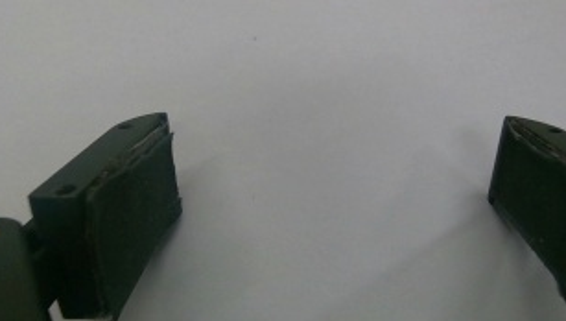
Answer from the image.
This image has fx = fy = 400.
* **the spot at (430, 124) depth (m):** 0.11
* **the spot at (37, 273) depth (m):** 0.05
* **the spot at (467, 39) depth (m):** 0.13
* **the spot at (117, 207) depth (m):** 0.06
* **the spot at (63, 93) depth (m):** 0.12
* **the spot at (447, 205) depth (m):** 0.10
